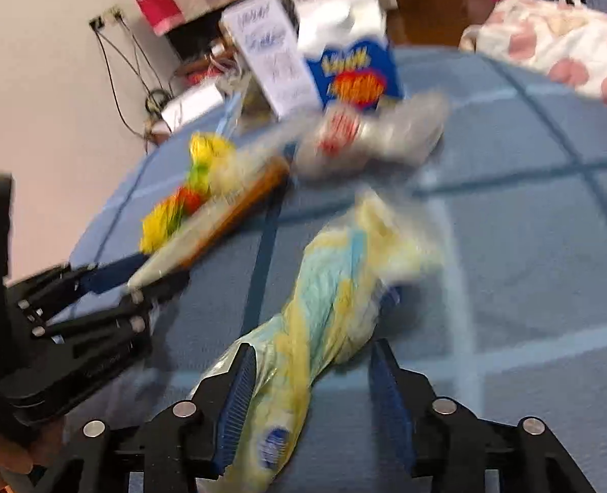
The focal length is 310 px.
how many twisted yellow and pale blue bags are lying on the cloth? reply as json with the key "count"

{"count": 1}

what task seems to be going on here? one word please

grasping

Tell me the distance between the camera and the wrapper at (212, 227). Tell me briefly.

Its depth is about 0.210 meters.

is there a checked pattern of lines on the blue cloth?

yes, there is

